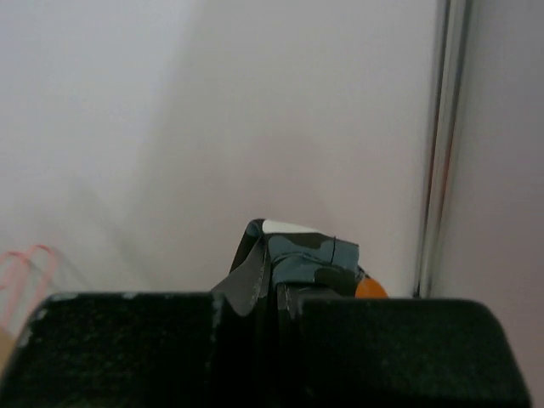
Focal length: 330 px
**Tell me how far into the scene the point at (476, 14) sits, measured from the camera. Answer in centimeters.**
38.4

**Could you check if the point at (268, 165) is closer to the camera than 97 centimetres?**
yes

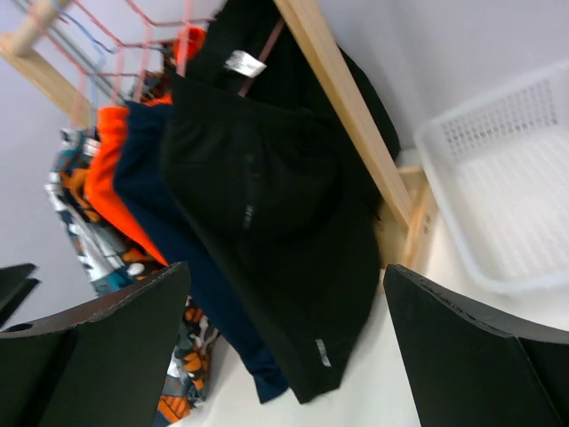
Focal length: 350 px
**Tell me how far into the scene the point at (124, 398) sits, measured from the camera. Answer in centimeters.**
9.4

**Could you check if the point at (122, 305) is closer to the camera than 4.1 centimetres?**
no

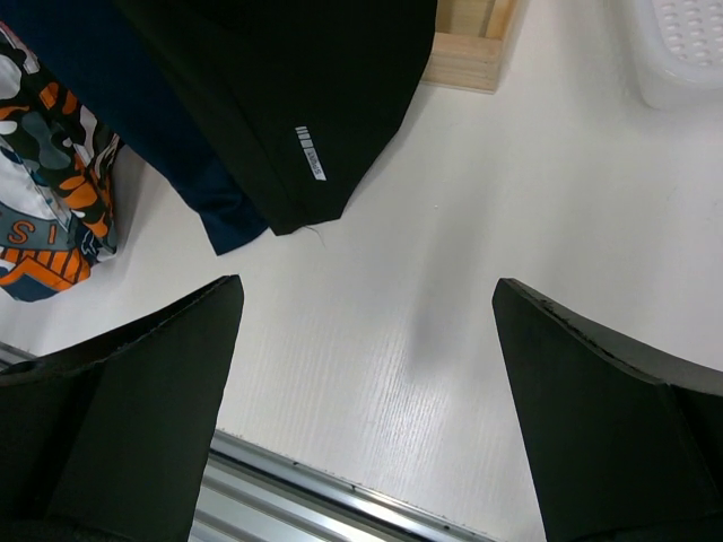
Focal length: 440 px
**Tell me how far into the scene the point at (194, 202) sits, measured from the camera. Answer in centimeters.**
39.4

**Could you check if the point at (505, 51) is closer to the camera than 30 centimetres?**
no

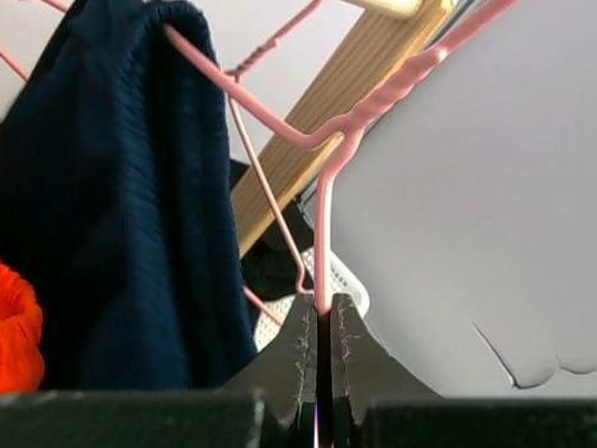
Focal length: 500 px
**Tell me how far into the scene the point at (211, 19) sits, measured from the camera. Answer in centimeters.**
57.4

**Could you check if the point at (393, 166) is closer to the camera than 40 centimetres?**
no

